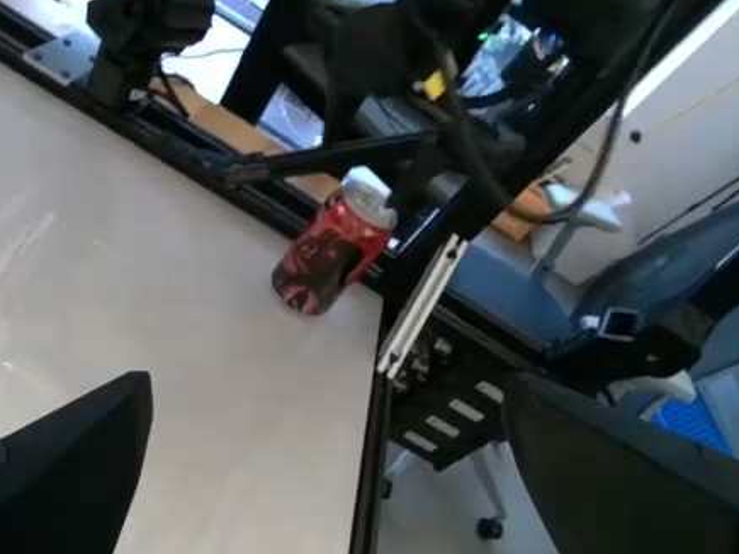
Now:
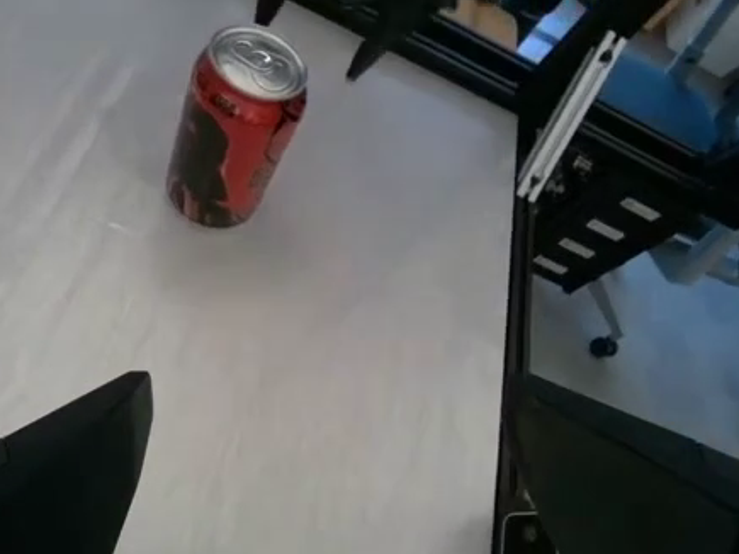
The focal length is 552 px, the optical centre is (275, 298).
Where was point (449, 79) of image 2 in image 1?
hidden
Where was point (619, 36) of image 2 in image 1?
[462, 239]
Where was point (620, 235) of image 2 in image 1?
[480, 416]
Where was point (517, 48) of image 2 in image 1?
[389, 240]
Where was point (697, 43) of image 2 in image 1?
[549, 255]
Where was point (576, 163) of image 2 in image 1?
[437, 346]
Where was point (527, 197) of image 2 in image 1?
[386, 373]
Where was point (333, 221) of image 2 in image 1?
[186, 381]
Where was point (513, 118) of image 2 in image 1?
[379, 299]
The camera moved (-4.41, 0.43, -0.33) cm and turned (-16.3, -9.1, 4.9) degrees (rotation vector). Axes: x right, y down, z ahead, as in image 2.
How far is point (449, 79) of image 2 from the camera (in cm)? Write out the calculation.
Same point in image 1: hidden, so can't triangulate
Estimated depth ≈ 54.9 cm
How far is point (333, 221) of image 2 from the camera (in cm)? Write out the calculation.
Same point in image 1: (186, 381)
Lens distortion: small
With the camera's turn undone = (186, 381) rotated by (16.3, 9.1, -4.9) degrees = (276, 226)
Shift in x = 276 − 333 = -57 px
Pixels from centre = 276 − 275 = 1 px
Depth = (focal length × move right − pixels from centre × move ahead) ÷ shift = (552 × (-4.41) − 1 × (-0.33)) ÷ (-57) = (-2434.32 − (-0.33)) ÷ (-57) = -2433.99 ÷ (-57) = 42.7 cm
